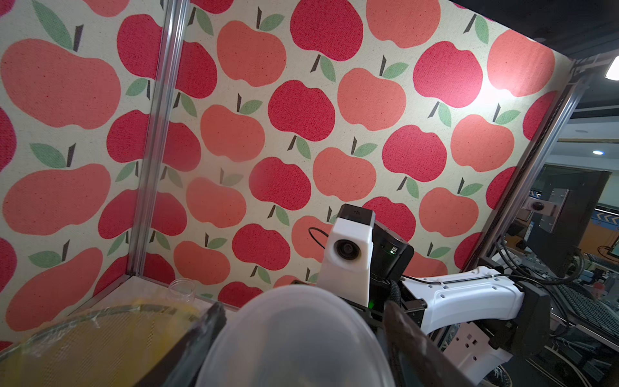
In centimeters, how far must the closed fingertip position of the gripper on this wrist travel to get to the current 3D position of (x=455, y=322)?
31.2

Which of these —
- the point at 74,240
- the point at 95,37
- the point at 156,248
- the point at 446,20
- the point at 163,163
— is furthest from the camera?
the point at 156,248

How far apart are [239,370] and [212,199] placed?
64.2 cm

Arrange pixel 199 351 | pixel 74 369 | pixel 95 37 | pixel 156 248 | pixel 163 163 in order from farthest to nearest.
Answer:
pixel 156 248
pixel 163 163
pixel 95 37
pixel 74 369
pixel 199 351

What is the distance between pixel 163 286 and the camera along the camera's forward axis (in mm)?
705

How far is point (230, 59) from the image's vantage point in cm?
58.3

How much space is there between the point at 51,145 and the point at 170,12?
1.294ft

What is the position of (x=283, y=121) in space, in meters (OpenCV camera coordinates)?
(-0.061, -0.178, 0.608)

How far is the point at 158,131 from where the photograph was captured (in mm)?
597

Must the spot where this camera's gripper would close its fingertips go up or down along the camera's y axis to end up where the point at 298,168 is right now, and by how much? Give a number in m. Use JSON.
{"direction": "up", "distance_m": 0.108}

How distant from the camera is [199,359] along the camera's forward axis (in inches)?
2.79

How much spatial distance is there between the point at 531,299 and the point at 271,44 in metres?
0.71

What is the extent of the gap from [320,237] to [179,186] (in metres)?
0.45

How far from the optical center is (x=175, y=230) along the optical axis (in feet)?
2.25

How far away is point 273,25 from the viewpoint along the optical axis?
0.56 m

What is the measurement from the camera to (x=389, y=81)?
576 mm

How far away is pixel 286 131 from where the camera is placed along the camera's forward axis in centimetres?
61.3

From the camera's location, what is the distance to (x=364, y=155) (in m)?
0.62

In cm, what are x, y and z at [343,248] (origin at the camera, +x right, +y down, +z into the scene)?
(2.9, 4.2, 16.5)

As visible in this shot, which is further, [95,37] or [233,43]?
[233,43]

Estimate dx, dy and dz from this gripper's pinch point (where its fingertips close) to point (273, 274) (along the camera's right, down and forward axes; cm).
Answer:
(-10.5, 21.1, 61.3)

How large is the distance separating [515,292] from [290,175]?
51.1cm

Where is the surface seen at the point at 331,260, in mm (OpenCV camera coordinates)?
(20, 51, 168)

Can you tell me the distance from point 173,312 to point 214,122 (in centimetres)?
47.7

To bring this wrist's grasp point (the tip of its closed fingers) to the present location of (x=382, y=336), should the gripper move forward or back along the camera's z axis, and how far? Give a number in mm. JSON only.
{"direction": "forward", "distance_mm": 81}

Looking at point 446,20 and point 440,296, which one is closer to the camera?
point 440,296

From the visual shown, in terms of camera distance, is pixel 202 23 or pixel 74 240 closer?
pixel 74 240
